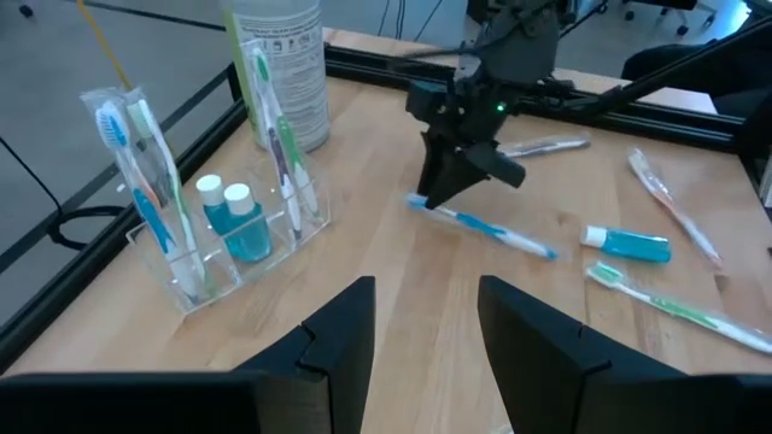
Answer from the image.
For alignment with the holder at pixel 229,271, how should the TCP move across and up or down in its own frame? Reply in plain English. In the gripper's frame, pointing the fingers straight at the holder at pixel 229,271 calls for a shift of 16.4cm to the left and 11.8cm down.
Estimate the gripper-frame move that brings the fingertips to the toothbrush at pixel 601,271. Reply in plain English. In the gripper's own frame, the offset from the fingertips to the toothbrush at pixel 601,271 is 21.1cm to the right, 13.3cm down and 26.8cm forward.
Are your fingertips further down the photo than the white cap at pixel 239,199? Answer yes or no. Yes.
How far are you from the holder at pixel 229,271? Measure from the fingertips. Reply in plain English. Straight-line range from the fingertips to the holder at pixel 229,271: 31.1cm.
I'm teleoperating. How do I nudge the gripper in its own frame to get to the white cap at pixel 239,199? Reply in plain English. Using the gripper's own axes, the move from the fingertips to the white cap at pixel 239,199 is 14.3cm to the left, 4.4cm down and 23.4cm forward.
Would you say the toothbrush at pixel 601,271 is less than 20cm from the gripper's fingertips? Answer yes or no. No.
